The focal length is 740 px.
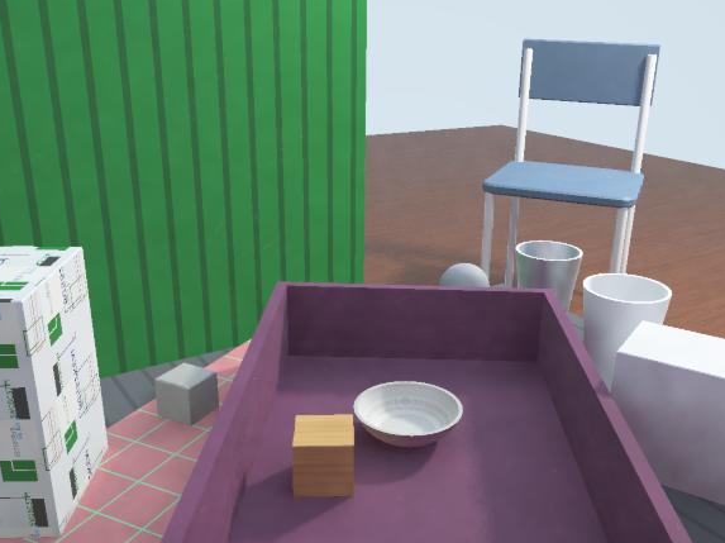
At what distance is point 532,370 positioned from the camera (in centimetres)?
69.3

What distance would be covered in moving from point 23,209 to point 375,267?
197.4 centimetres

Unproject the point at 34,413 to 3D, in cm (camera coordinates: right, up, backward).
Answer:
(-19.2, -8.3, -44.6)

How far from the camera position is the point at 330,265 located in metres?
1.199

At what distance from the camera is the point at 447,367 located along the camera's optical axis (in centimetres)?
69.7

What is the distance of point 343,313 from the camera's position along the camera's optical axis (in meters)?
0.703

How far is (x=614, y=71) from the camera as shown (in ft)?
7.525

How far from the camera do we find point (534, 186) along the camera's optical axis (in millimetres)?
2126

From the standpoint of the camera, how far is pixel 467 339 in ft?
2.317

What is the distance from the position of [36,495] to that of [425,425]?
0.281 meters

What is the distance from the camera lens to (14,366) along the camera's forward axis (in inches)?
17.16

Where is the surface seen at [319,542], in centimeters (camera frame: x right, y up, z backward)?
(-2.7, -17.0, -46.5)

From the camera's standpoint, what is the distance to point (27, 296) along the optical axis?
1.413ft

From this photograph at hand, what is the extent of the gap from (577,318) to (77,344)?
535mm

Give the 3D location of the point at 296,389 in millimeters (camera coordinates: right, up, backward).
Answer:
(-57, -104, -656)
